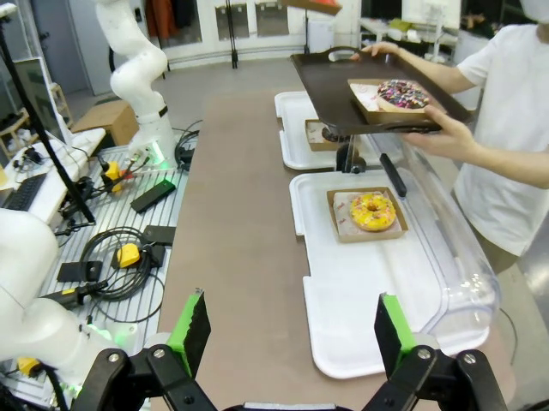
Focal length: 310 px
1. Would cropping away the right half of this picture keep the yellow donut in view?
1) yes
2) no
2
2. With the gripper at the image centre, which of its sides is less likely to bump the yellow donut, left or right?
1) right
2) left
2
